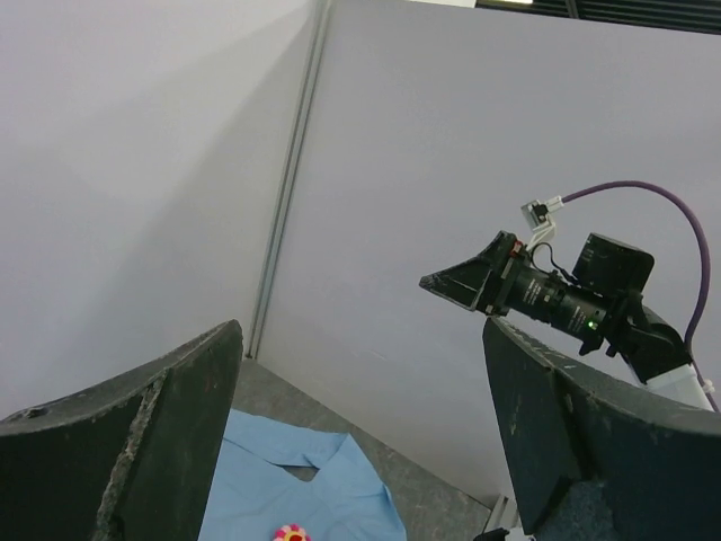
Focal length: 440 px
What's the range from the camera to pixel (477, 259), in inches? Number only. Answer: 19.9
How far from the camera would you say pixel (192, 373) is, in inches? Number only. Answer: 4.1
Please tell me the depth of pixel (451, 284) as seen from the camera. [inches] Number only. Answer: 20.6
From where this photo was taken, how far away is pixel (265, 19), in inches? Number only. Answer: 34.9
